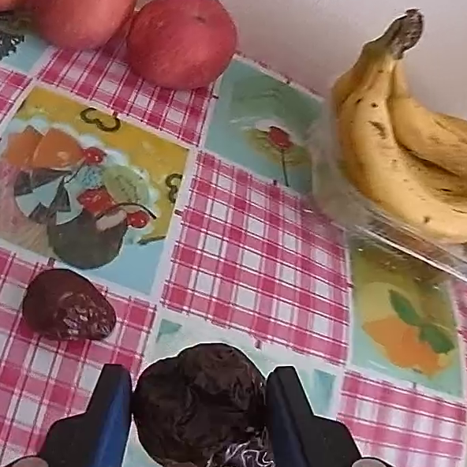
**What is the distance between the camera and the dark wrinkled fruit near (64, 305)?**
214 millimetres, roughly.

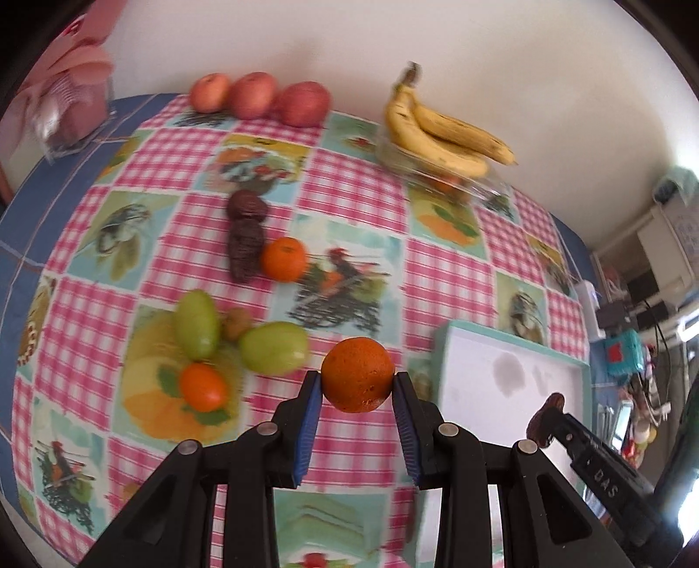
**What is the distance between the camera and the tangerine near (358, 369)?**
113 millimetres, roughly.

